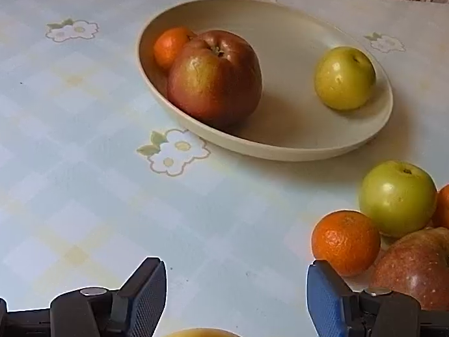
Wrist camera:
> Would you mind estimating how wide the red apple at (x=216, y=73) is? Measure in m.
0.058m
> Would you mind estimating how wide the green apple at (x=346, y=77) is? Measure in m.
0.045m
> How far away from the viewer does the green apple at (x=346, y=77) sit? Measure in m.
The camera is 0.340m from the green apple at (x=346, y=77).
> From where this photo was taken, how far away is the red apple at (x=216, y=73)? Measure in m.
I'd estimate 0.286m.
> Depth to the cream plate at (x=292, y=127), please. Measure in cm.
Roughly 34.3cm from the viewpoint.
